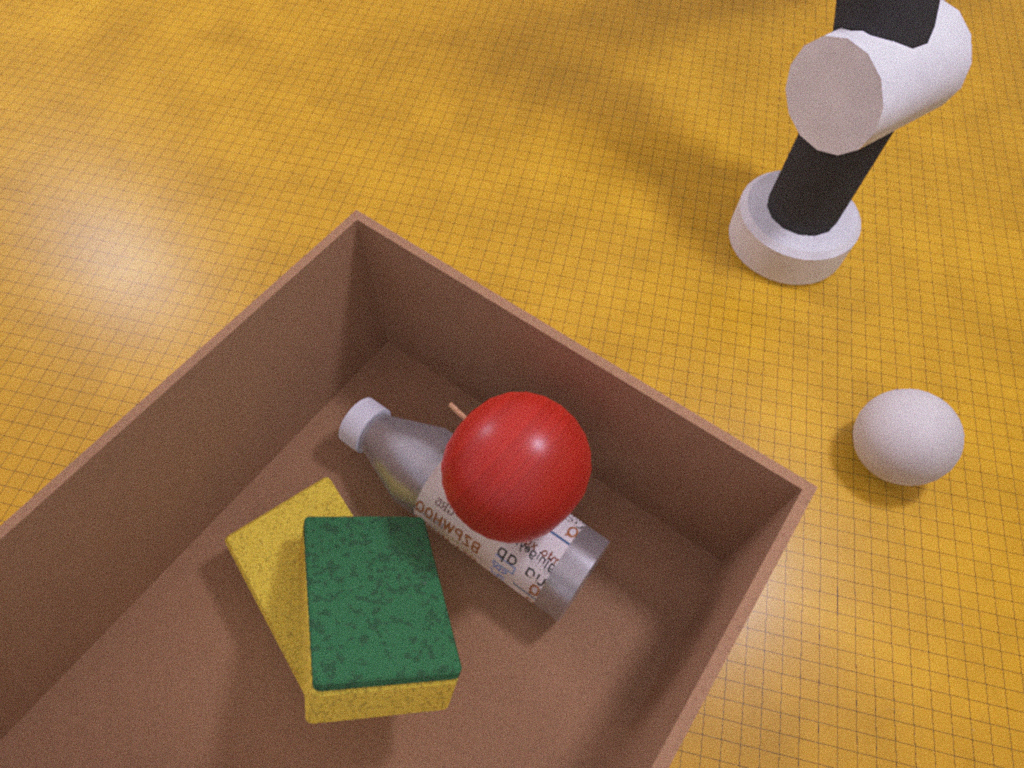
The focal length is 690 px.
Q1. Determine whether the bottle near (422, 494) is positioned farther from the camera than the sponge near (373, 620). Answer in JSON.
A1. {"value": true}

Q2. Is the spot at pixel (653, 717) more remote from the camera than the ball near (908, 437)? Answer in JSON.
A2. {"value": false}

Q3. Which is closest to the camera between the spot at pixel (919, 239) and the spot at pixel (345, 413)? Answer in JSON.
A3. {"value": "spot at pixel (345, 413)"}

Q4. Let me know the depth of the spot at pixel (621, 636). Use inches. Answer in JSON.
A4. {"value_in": 14.7}

